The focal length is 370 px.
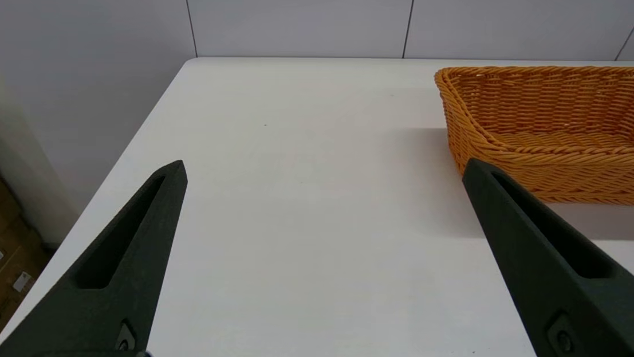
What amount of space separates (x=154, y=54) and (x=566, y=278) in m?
0.790

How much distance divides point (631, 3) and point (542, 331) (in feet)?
2.821

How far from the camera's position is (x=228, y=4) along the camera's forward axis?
662 mm

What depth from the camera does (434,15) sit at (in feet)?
2.248

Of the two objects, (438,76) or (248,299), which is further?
(438,76)

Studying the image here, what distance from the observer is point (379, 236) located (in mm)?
375

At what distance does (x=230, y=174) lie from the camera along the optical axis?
0.442 m

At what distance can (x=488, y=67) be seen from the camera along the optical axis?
50.0cm

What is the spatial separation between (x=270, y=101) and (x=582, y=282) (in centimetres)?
54.3

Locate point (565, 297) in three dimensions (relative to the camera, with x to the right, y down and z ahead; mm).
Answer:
(51, 25, 77)

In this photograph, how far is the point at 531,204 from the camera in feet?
0.320

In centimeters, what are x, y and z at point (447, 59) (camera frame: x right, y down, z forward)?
(25.6, -23.3, 73.8)

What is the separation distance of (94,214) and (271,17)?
471 millimetres

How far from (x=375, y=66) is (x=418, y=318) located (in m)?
0.518

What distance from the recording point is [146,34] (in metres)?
0.694

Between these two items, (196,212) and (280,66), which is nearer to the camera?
(196,212)

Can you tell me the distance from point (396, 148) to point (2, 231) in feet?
3.947

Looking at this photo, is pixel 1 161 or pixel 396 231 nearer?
pixel 396 231

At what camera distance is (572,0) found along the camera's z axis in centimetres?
67.7

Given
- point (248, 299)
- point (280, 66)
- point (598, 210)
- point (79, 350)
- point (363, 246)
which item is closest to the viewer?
point (79, 350)

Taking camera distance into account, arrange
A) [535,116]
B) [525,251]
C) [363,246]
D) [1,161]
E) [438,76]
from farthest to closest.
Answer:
[1,161], [535,116], [438,76], [363,246], [525,251]

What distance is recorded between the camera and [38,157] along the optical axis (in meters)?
0.970

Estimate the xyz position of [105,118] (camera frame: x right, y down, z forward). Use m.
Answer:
(-0.477, -0.136, 0.814)
